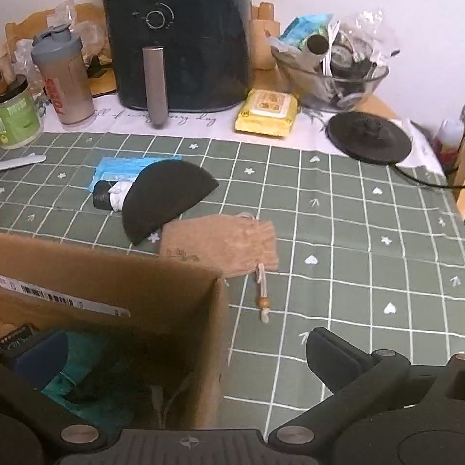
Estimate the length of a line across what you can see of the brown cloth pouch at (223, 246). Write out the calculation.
True span ≈ 12.8 cm
Opposite edges: (159, 246), (275, 246)
Apparent span = 275 - 159 = 116 px
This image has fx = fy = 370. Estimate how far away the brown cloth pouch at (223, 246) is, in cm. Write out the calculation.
Distance = focal length × true span / apparent span = 370 × 12.8 / 116 = 40.8 cm
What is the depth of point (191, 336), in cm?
26.1
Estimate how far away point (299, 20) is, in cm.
51.3
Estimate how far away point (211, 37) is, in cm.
52.7
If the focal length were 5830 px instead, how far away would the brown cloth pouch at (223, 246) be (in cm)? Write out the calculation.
Distance = focal length × true span / apparent span = 5830 × 12.8 / 116 = 643.3 cm
